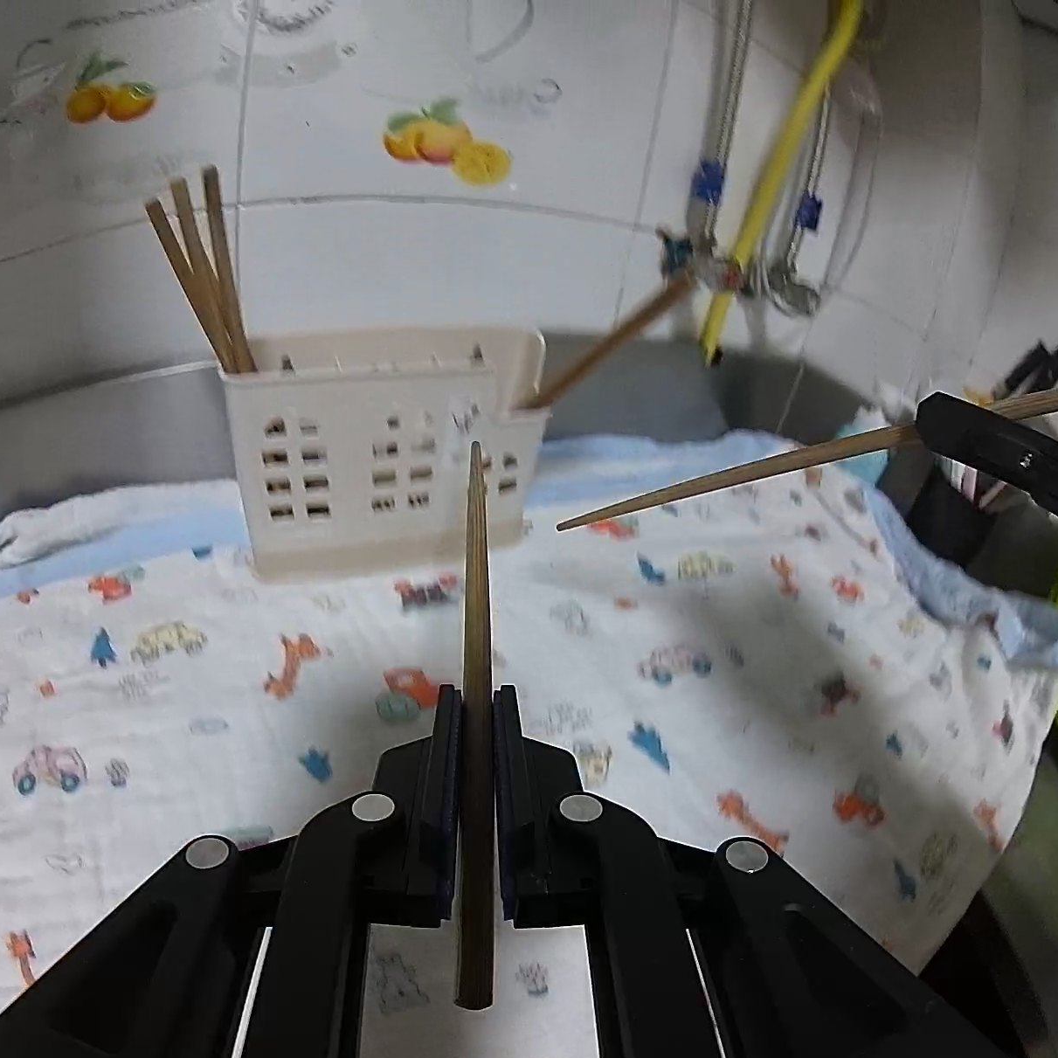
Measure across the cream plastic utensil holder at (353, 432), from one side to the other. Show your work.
Physical size: about 15.0 cm
Opposite edges: (381, 331), (397, 565)
Apparent size = sqrt((397 - 381)^2 + (565 - 331)^2) = 235 px
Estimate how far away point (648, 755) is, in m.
0.270
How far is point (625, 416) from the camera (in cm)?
51.0
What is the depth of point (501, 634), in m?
0.323
